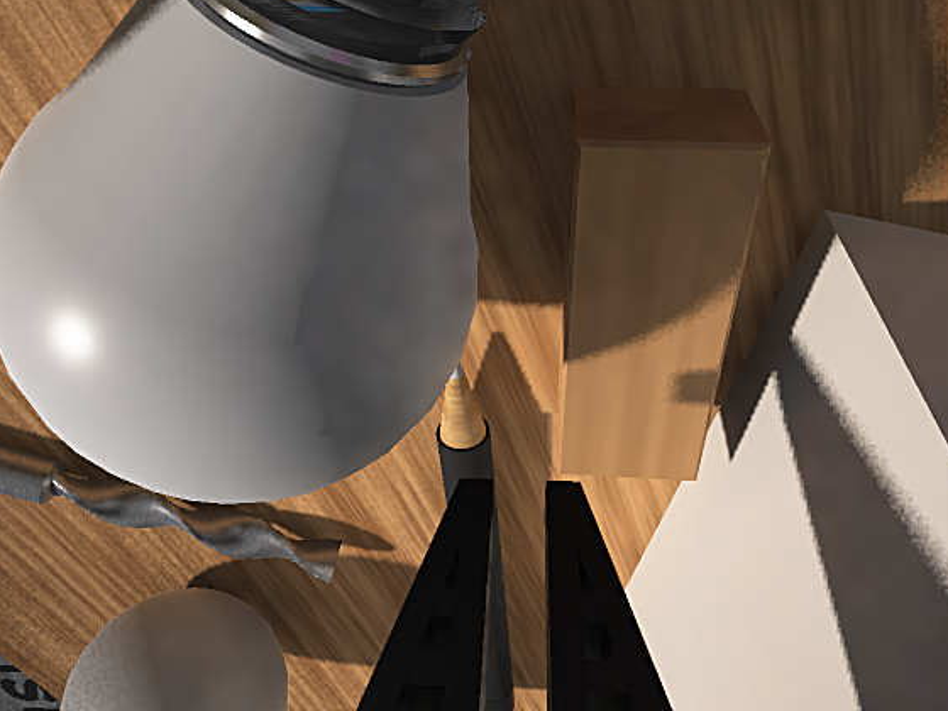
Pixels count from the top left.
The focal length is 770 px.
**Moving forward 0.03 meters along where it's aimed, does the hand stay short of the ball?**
no

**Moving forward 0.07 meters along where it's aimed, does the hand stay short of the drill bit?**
no

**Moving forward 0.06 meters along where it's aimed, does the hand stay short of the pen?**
no

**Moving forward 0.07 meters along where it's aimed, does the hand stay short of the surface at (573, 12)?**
no

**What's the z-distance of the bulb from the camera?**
Close to 0.059 meters.

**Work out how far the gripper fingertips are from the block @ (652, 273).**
0.030 meters, roughly.

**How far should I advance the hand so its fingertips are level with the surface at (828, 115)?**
0.031 meters ahead.

